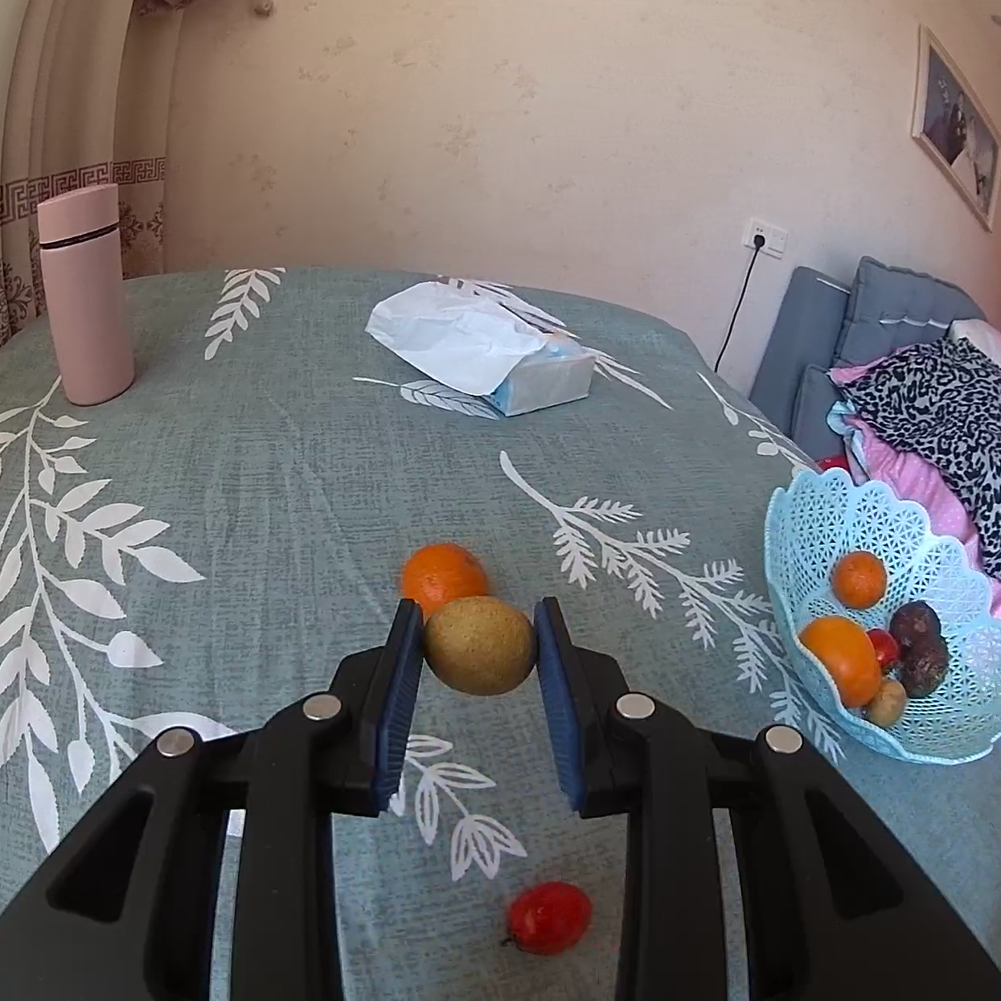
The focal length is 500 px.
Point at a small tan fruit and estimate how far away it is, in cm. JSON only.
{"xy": [481, 650], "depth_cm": 11.0}
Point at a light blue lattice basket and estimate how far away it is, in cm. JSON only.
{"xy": [820, 519], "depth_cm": 27.4}
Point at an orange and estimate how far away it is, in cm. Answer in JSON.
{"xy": [834, 639], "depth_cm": 17.3}
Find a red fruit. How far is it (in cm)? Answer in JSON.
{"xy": [543, 912], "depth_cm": 10.7}
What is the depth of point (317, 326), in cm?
40.8
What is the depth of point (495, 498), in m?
0.282
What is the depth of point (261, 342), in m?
0.377
